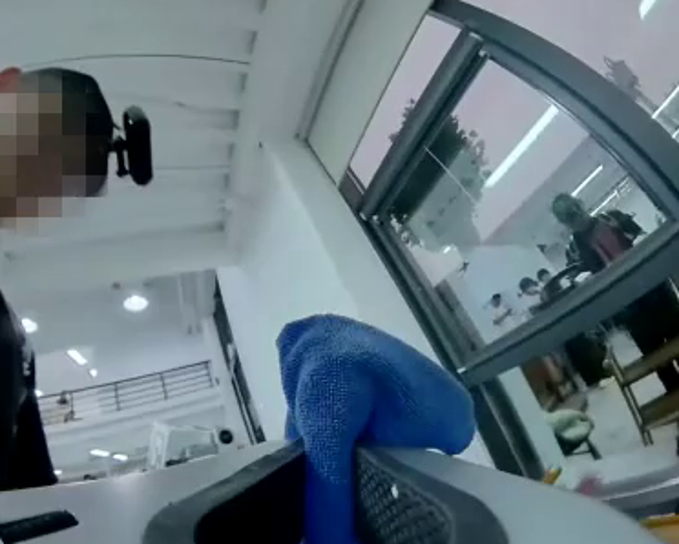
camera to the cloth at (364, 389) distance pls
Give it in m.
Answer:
Roughly 0.09 m from the viewpoint.
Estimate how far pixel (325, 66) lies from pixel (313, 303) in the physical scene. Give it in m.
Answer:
My estimate is 1.21 m.
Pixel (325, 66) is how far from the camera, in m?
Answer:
About 1.28 m from the camera.
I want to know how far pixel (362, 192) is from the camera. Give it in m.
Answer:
It's roughly 1.28 m from the lens.
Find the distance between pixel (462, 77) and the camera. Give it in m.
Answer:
Approximately 0.81 m.
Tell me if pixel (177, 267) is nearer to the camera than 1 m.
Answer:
no
